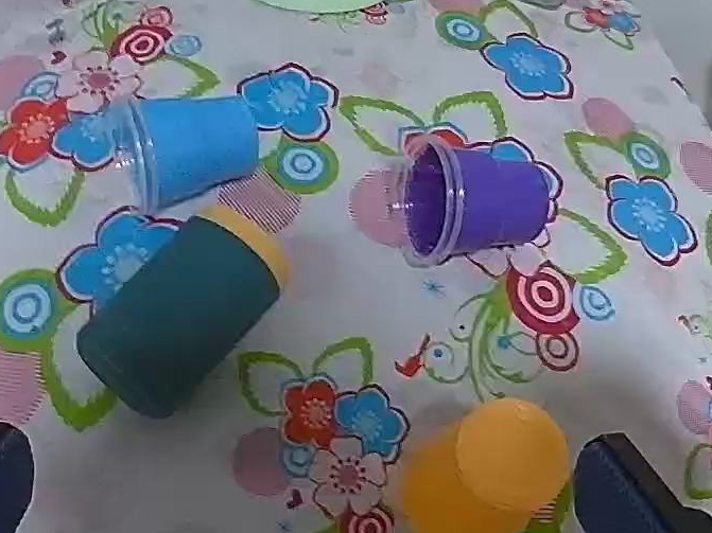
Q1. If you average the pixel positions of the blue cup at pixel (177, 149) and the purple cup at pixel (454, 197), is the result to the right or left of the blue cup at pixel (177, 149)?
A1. right

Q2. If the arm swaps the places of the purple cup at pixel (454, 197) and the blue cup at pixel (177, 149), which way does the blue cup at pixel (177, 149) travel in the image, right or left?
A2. right

